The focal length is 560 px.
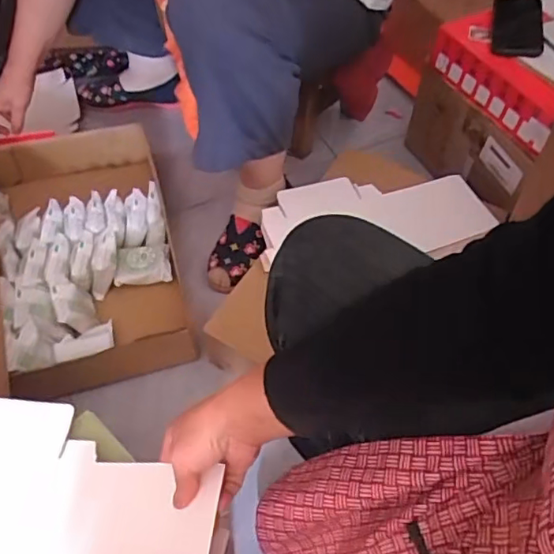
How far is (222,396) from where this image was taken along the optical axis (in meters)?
0.452

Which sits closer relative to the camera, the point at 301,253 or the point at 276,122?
the point at 301,253

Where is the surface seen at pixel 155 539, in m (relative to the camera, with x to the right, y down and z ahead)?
(-0.102, 0.220, 0.479)

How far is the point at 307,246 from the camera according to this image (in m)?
0.494

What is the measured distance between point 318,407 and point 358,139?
920mm

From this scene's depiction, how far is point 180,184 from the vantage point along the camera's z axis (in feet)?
3.804

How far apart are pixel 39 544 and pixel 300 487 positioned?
0.807 ft

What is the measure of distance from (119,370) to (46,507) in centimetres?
29.6

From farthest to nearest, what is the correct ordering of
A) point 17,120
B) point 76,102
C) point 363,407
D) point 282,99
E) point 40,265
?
point 76,102 > point 17,120 > point 40,265 > point 282,99 > point 363,407

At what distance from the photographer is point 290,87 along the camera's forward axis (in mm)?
720

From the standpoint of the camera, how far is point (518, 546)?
0.297m

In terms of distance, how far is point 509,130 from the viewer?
86.1 cm

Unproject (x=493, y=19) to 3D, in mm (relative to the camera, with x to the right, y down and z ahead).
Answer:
(362, -431, 915)

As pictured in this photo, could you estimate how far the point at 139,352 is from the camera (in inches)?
31.56

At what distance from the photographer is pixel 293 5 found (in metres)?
0.628

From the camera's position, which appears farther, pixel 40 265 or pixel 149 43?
pixel 149 43

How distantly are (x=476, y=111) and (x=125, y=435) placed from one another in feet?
2.446

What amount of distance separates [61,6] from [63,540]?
82.6 centimetres

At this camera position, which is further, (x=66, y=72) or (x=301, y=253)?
(x=66, y=72)

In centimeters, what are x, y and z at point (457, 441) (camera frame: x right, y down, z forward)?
(12.7, 11.6, 39.1)

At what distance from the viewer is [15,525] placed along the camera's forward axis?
0.535 m

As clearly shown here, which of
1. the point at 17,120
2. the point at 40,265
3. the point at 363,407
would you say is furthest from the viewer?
the point at 17,120

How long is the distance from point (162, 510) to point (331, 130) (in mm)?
902
